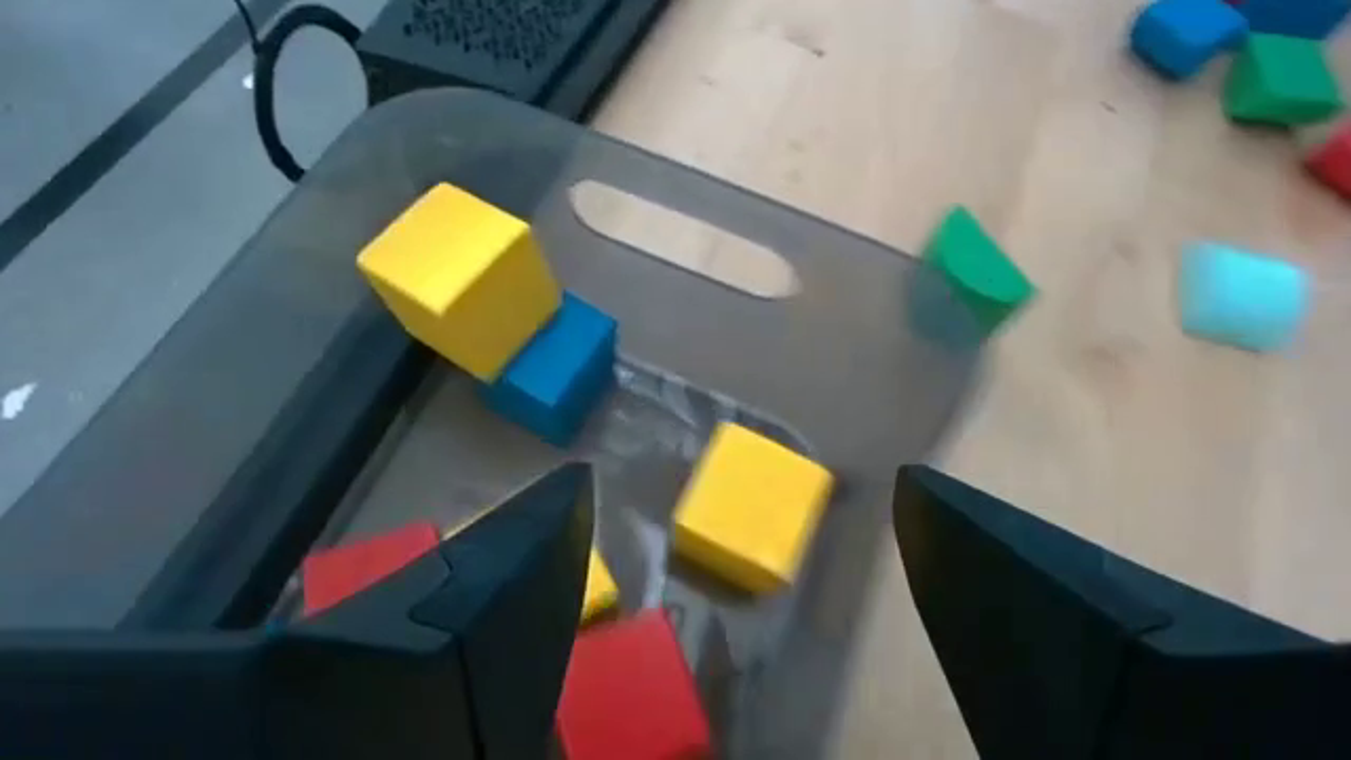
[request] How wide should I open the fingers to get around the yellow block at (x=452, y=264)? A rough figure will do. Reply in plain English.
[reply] The physical width of the yellow block at (x=452, y=264) comes out to 0.04 m.
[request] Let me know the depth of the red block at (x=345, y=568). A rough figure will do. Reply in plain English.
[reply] From the viewpoint of this photo, the red block at (x=345, y=568) is 0.15 m away.
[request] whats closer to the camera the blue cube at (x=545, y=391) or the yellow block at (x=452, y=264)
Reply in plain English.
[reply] Between the yellow block at (x=452, y=264) and the blue cube at (x=545, y=391), the nearer to the camera turns out to be the yellow block.
